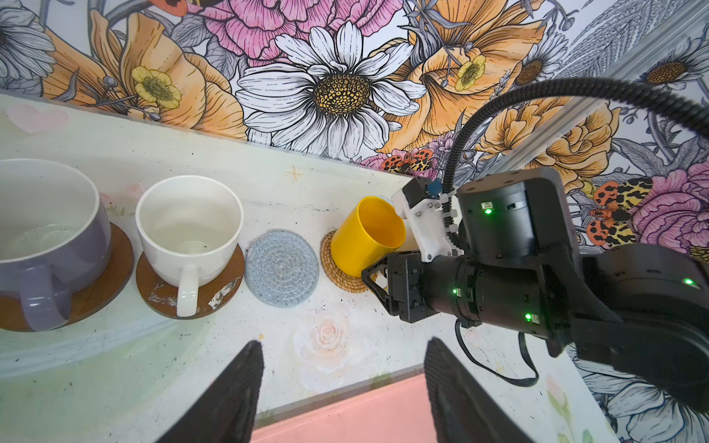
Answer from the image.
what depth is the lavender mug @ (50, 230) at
Around 25 centimetres.
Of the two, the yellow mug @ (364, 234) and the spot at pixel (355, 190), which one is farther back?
The spot at pixel (355, 190).
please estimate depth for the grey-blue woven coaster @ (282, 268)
Around 35 centimetres.
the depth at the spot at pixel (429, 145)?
Around 62 centimetres.
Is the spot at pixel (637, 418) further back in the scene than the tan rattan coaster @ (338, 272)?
Yes.
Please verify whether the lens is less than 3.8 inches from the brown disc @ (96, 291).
No.
